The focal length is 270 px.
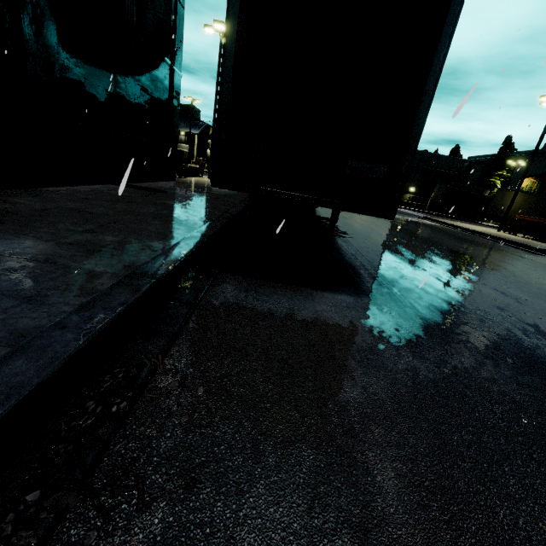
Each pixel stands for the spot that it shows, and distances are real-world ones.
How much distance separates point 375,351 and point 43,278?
3237 mm

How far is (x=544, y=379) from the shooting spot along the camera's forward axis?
286cm

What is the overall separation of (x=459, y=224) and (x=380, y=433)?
2656cm

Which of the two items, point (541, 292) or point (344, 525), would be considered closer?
point (344, 525)

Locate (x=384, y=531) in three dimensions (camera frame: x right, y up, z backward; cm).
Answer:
(53, -124, -131)

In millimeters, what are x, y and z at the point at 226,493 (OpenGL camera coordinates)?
(-229, -1086, -1345)

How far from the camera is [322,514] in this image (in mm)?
1330

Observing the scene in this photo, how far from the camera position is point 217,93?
20.1m

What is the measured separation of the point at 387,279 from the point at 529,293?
148 inches

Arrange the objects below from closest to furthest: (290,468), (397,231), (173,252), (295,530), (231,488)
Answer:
(295,530), (231,488), (290,468), (173,252), (397,231)

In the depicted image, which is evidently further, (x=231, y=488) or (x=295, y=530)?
(x=231, y=488)

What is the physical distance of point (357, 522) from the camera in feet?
4.35

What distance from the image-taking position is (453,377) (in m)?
2.60

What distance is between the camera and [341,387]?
7.21 ft

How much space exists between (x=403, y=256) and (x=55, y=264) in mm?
7614

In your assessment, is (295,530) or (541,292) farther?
(541,292)

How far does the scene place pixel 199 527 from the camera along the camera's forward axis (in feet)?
3.94

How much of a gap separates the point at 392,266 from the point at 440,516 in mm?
5434

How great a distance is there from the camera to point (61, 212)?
15.5 feet

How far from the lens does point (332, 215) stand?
23.6 ft

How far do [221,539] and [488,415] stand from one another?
2195 mm

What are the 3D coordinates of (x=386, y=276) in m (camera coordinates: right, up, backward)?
(2.26, -0.08, -5.43)

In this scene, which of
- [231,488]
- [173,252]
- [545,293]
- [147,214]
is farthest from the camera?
[545,293]
